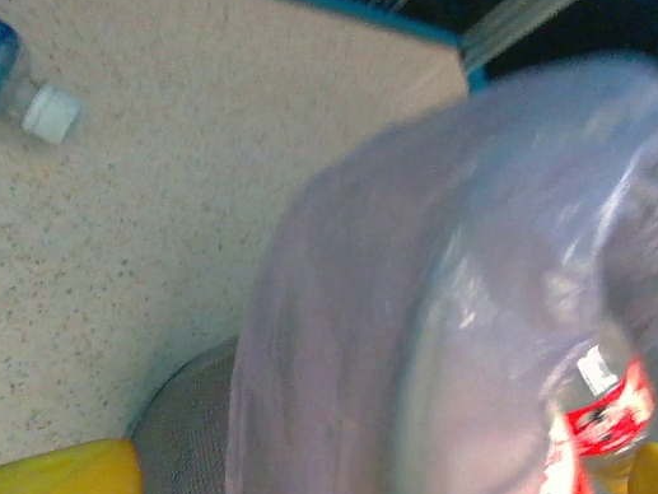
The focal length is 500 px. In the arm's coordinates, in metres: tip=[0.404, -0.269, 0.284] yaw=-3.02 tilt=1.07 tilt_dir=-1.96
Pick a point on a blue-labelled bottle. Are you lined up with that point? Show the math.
Blue-labelled bottle: at (3, 91)
Spot straight below the gripper: (70, 480)
Error right in the image ≈ -0.087 m
Error up in the image ≈ 0.195 m
Image right, in the arm's axes = (cos(yaw), sin(yaw)) = (cos(-3.02), sin(-3.02)) = (-0.993, -0.121)
Image up, in the arm's axes = (-sin(yaw), cos(yaw)) = (0.121, -0.993)
Move = error right * image right + error up * image up = -0.087 * (-0.993, -0.121) + 0.195 * (0.121, -0.993) = (0.110, -0.183) m
New position = tip + move = (0.404, -0.269) + (0.110, -0.183) = (0.514, -0.452) m
Length of the move = sqrt(0.110^2 + (-0.183)^2) = 0.214 m
Lined up (within 0.02 m)? 0.214 >= 0.02, so no
